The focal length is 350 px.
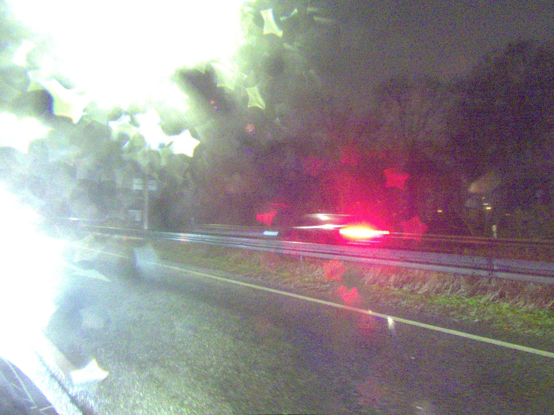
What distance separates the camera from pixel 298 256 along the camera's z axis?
8186 mm

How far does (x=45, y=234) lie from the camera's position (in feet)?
74.3

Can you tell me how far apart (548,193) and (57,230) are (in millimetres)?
32424

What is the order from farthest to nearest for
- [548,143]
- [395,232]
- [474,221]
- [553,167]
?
[553,167]
[548,143]
[474,221]
[395,232]

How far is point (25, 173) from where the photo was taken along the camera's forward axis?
36.1 meters

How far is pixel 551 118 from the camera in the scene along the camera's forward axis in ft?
70.4

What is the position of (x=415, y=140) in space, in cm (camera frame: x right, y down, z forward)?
(1649, -775, 4039)

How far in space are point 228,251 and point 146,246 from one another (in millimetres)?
4779

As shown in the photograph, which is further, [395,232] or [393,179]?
[393,179]

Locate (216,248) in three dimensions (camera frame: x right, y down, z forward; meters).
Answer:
(-1.85, 1.23, 10.85)

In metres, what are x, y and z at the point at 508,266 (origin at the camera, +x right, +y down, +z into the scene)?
(3.39, 0.84, 4.92)

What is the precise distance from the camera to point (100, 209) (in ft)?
227

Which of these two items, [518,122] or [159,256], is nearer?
[159,256]

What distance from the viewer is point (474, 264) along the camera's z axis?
207 inches

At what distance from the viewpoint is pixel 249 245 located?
9.12m

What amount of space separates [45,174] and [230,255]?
3590cm

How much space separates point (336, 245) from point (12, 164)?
3916cm

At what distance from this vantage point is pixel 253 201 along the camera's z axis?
5305 centimetres

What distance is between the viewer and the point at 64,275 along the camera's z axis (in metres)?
8.21

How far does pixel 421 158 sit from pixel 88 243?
4298cm

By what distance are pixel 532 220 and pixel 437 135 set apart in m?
29.4

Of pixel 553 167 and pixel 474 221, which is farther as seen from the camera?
pixel 553 167

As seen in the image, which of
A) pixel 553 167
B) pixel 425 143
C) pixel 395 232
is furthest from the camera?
pixel 425 143
